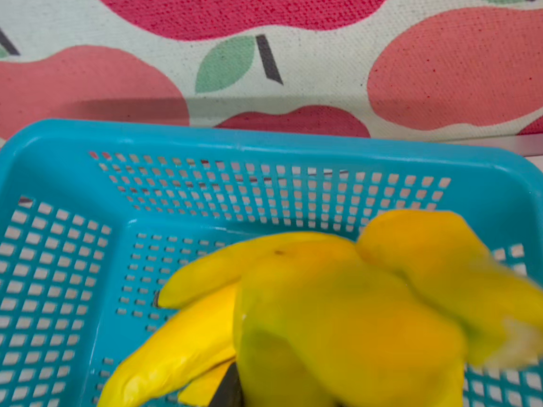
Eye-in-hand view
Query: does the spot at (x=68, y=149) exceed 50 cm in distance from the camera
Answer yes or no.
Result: No
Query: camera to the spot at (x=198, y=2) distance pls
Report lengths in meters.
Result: About 0.201 m
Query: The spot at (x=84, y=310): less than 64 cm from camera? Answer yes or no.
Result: Yes
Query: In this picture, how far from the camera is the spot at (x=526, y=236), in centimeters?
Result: About 18.5 cm
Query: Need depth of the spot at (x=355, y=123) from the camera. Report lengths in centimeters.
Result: About 30.1 cm
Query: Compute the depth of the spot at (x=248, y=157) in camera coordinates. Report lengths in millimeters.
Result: About 196 mm
